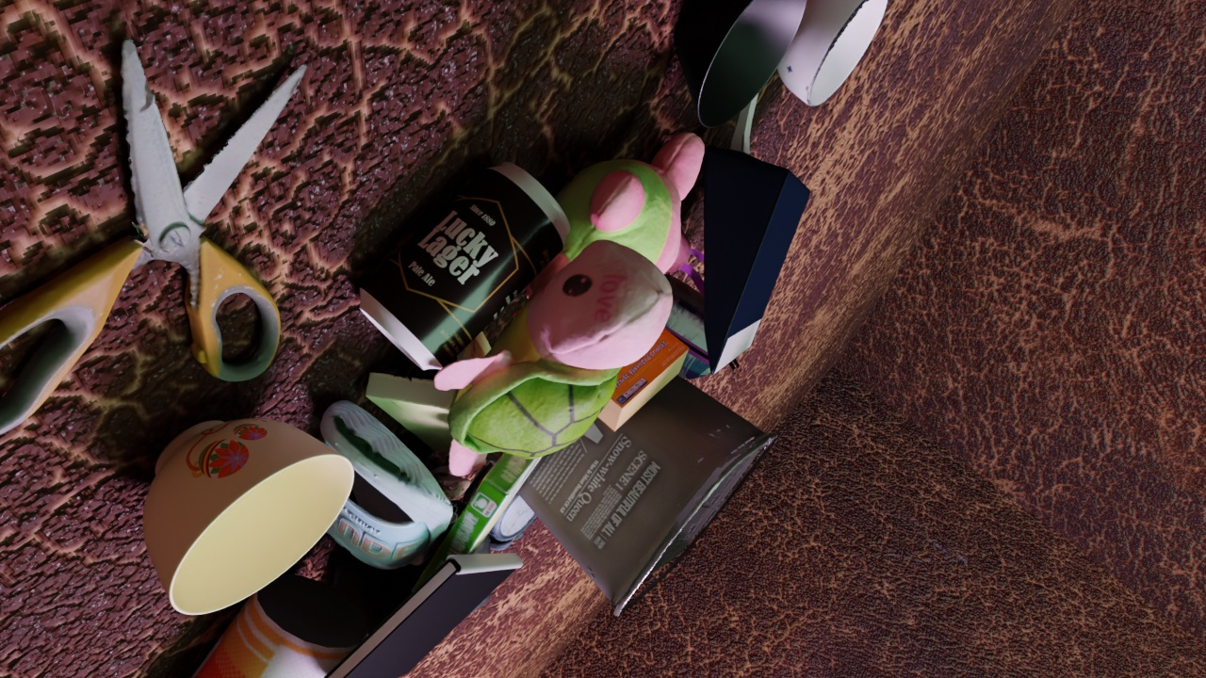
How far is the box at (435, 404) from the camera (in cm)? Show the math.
Opposite edges: (483, 334), (433, 450)
Actual size ≈ 10.1 cm
Size in pixels = sqrt((483 - 433)^2 + (450 - 334)^2) = 126 px
Focal length ≈ 860 px
Distance = focal length * actual size / size in pixels = 860 * 10.1 / 126 = 68.9 cm
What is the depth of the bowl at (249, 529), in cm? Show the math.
Opposite edges: (143, 508), (342, 508)
Actual size ≈ 11.5 cm
Size in pixels = 342 - 143 = 199 px
Distance = focal length * actual size / size in pixels = 860 * 11.5 / 199 = 49.7 cm
